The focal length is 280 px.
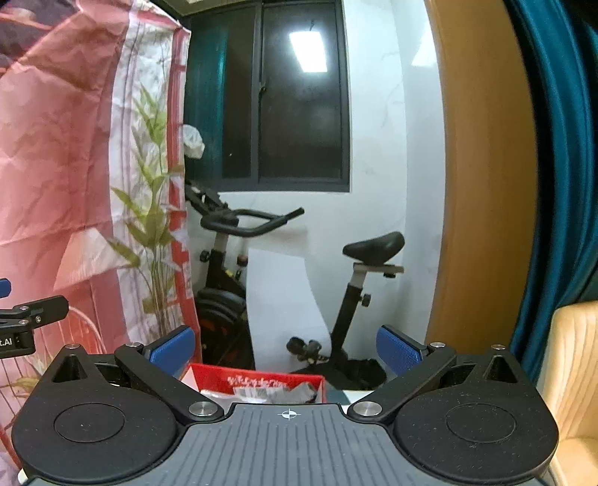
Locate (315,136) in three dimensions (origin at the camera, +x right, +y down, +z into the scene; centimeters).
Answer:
(15.9, -67.3, 138.9)

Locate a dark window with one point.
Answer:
[299, 93]

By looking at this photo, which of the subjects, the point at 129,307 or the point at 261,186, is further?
the point at 261,186

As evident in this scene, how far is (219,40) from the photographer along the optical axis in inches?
53.88

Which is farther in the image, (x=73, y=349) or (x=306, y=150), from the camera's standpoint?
(x=306, y=150)

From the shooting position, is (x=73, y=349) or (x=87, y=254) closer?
(x=73, y=349)

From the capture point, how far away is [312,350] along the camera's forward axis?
976 mm

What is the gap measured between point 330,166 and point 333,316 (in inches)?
30.80

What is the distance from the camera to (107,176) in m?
0.611

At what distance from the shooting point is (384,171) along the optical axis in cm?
122.1

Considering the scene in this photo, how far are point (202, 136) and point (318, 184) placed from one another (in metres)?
0.797

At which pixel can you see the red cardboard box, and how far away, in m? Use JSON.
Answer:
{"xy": [258, 381], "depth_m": 0.581}

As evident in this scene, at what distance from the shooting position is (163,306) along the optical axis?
916 mm

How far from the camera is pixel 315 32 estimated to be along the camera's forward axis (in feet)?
4.017

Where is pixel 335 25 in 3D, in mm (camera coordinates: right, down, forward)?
(293, -1386, 1183)

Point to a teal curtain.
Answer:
(561, 149)

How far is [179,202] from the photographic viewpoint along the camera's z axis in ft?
3.175

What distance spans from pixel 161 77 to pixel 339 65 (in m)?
0.999

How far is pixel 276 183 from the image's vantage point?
4.804ft

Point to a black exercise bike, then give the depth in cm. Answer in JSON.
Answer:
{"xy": [242, 263], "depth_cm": 115.6}

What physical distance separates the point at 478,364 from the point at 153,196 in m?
0.932
